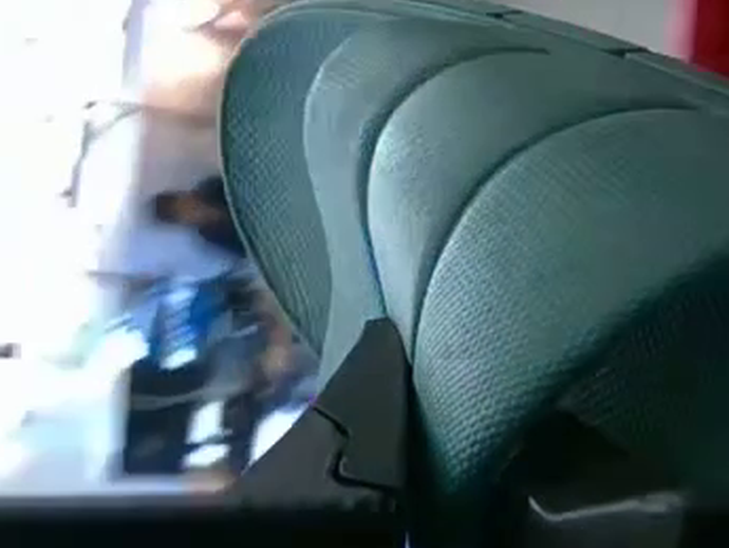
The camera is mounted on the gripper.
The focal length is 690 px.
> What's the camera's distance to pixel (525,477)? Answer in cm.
6.3 cm
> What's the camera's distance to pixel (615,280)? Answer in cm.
7.3 cm
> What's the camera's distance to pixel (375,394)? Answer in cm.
7.8 cm
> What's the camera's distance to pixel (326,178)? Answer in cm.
14.1 cm
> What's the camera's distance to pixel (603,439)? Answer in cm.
6.9 cm
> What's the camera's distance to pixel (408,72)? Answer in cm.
12.3 cm
